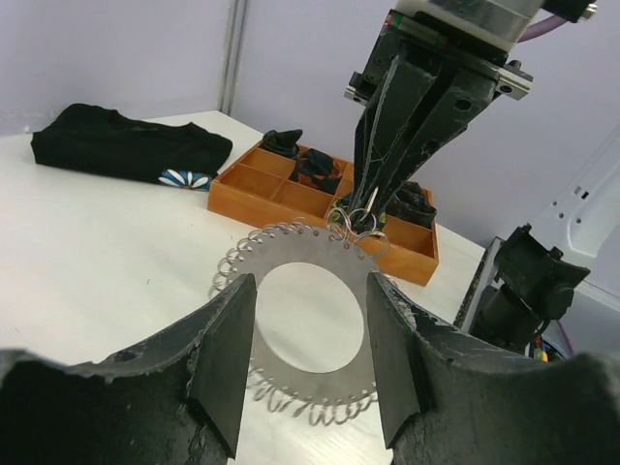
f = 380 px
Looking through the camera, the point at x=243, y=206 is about 55.1 cm away.
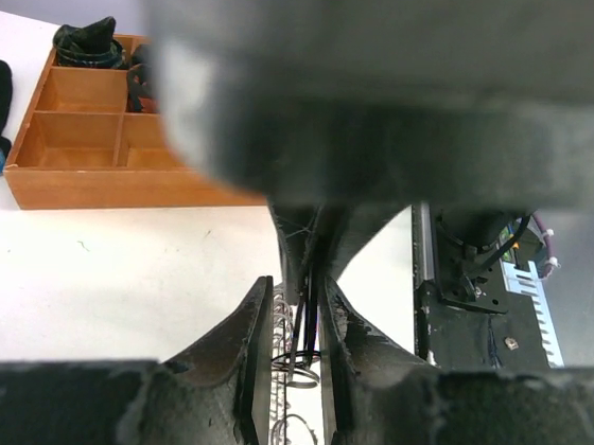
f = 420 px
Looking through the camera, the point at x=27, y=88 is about 50.5 cm away.
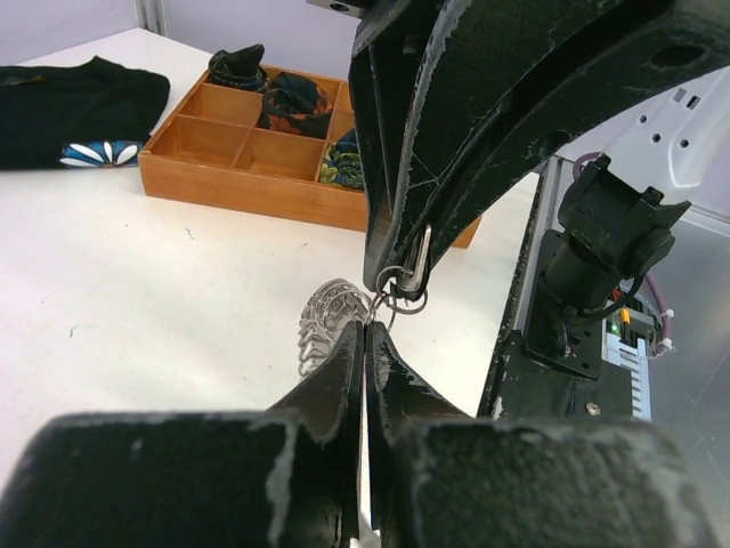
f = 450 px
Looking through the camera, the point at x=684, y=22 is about 6.6 cm away.
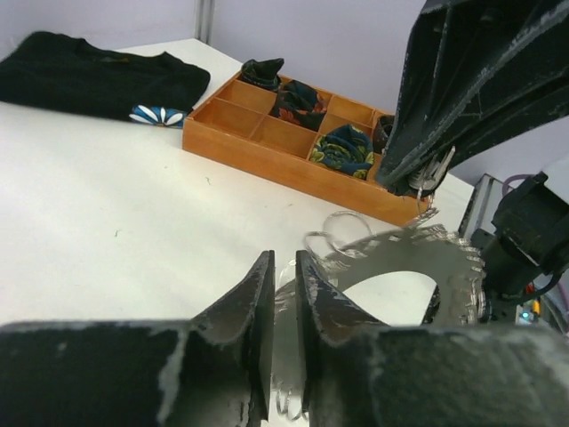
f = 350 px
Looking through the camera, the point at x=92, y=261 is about 32.6 cm away.
